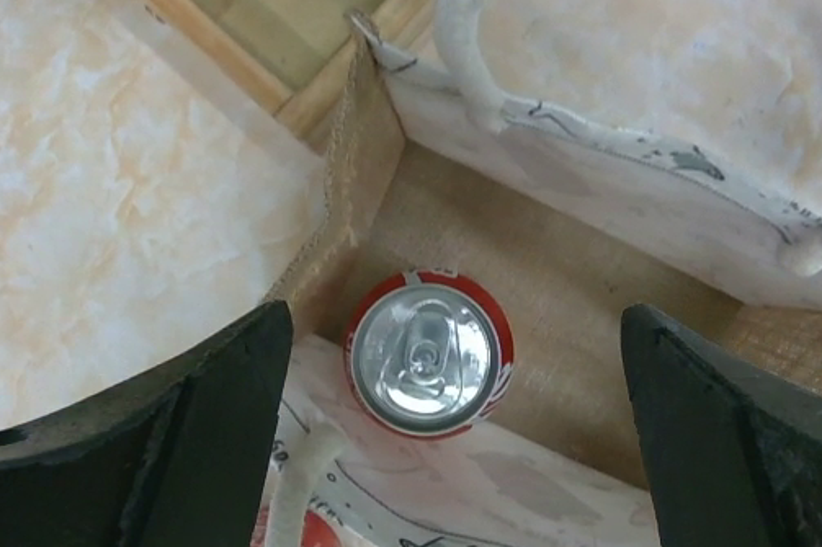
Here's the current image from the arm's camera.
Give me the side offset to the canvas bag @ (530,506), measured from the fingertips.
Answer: That's 2.9 cm right.
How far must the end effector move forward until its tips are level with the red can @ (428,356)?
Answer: 3.3 cm.
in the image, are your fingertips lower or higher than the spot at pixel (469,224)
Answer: The fingertips are lower in the image.
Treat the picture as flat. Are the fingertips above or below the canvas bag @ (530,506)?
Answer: In the picture, the fingertips are above the canvas bag @ (530,506).
